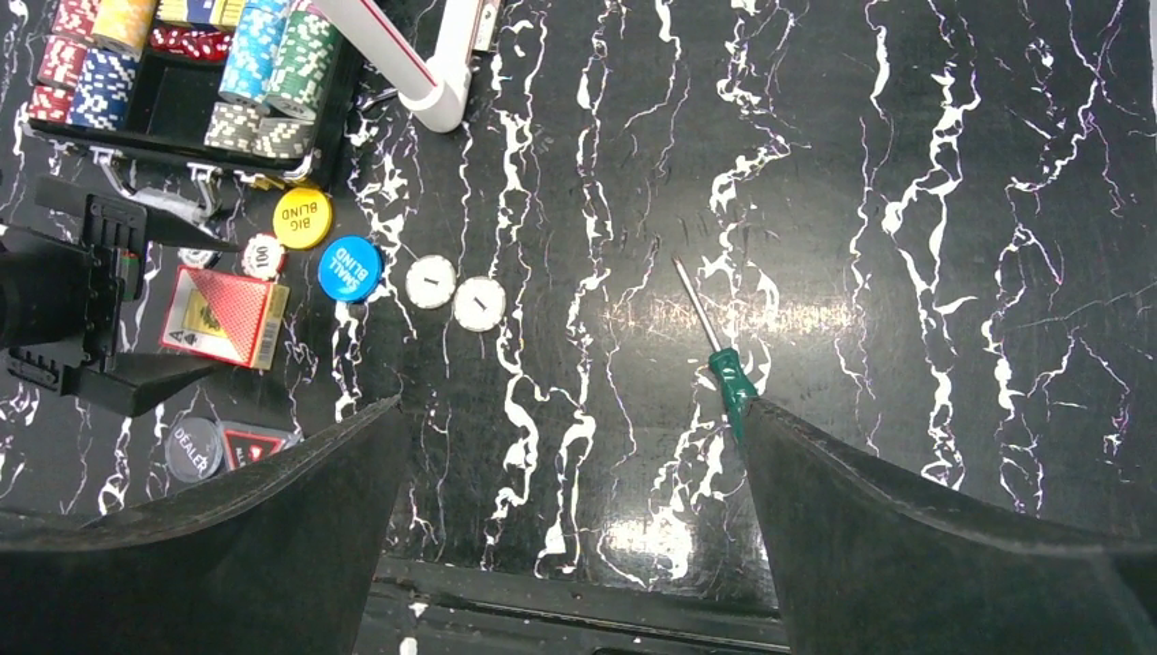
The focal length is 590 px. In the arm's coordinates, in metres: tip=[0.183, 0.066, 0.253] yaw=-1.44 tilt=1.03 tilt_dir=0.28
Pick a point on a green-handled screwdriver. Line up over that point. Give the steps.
Green-handled screwdriver: at (725, 365)
Where the gripper would land: (667, 414)
Offset right in the picture ≈ 0.038 m
Offset up in the picture ≈ 0.029 m
Picture right, in the arm's axes = (cos(yaw), sin(yaw)) = (cos(-1.44), sin(-1.44)) = (0.130, -0.991)
Picture up, in the arm's axes = (-sin(yaw), cos(yaw)) = (0.991, 0.130)
Move = offset right * picture right + offset up * picture up = 0.038 * (0.130, -0.991) + 0.029 * (0.991, 0.130) = (0.034, -0.034) m
Target = tip + move = (0.183, 0.066) + (0.034, -0.034) = (0.217, 0.032) m
Length of the move = sqrt(0.034^2 + (-0.034)^2) = 0.048 m
Already lined up (within 0.02 m)? 0.048 >= 0.02, so no
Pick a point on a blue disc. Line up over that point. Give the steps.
Blue disc: at (351, 259)
Where the gripper would land: (667, 414)
Offset right in the picture ≈ -0.232 m
Offset up in the picture ≈ 0.117 m
Picture right, in the arm's axes = (cos(yaw), sin(yaw)) = (cos(-1.44), sin(-1.44)) = (0.130, -0.991)
Picture up, in the arm's axes = (-sin(yaw), cos(yaw)) = (0.991, 0.130)
Move = offset right * picture right + offset up * picture up = -0.232 * (0.130, -0.991) + 0.117 * (0.991, 0.130) = (0.086, 0.245) m
Target = tip + move = (0.183, 0.066) + (0.086, 0.245) = (0.269, 0.311) m
Length of the move = sqrt(0.086^2 + 0.245^2) = 0.260 m
Already lined up (within 0.02 m)? 0.260 >= 0.02, so no
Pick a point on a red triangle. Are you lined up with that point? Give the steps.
Red triangle: at (235, 294)
Where the gripper would land: (667, 414)
Offset right in the picture ≈ -0.321 m
Offset up in the picture ≈ 0.094 m
Picture right, in the arm's axes = (cos(yaw), sin(yaw)) = (cos(-1.44), sin(-1.44)) = (0.130, -0.991)
Picture up, in the arm's axes = (-sin(yaw), cos(yaw)) = (0.991, 0.130)
Move = offset right * picture right + offset up * picture up = -0.321 * (0.130, -0.991) + 0.094 * (0.991, 0.130) = (0.051, 0.330) m
Target = tip + move = (0.183, 0.066) + (0.051, 0.330) = (0.234, 0.396) m
Length of the move = sqrt(0.051^2 + 0.330^2) = 0.334 m
Lined up (within 0.02 m)? 0.334 >= 0.02, so no
